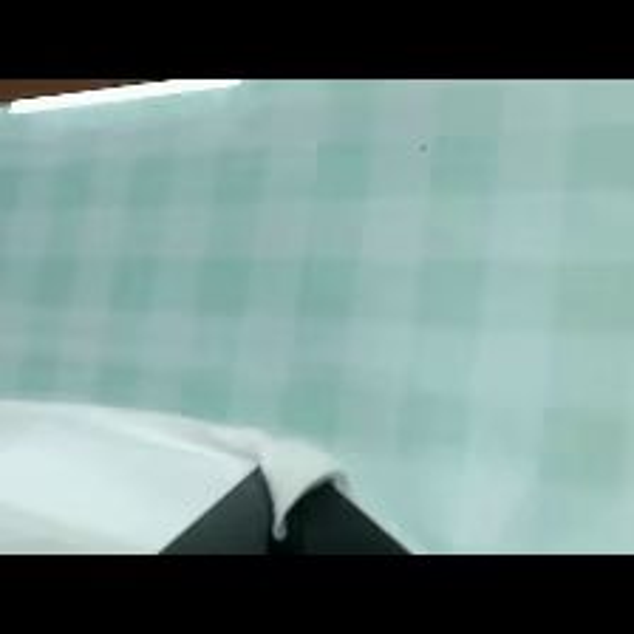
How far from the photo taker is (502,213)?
403 mm

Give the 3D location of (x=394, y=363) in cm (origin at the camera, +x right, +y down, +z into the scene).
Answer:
(7.6, 0.7, 41.2)

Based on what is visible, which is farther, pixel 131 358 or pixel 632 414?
pixel 131 358

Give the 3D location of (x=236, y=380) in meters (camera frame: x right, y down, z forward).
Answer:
(-0.027, 0.020, 0.456)

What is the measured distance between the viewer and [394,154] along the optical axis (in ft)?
1.433

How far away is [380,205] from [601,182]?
13.2 cm

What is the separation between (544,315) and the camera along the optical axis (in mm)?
382

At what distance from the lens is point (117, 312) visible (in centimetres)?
50.8

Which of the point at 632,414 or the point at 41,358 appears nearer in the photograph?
the point at 632,414

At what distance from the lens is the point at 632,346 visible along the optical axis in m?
0.361

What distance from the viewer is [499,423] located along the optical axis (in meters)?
0.383

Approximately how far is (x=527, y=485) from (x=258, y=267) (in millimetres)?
227

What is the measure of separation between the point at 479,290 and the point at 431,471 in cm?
11.5

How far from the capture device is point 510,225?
39.9 cm

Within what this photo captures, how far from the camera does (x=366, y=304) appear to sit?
0.426 meters

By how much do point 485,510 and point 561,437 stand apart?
2.37 inches

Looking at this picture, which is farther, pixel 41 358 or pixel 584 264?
pixel 41 358

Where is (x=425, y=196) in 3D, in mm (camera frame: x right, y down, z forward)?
(99, -102, 424)

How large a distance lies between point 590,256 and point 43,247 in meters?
0.418

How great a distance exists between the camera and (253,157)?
0.481 meters

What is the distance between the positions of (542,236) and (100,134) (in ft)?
1.187
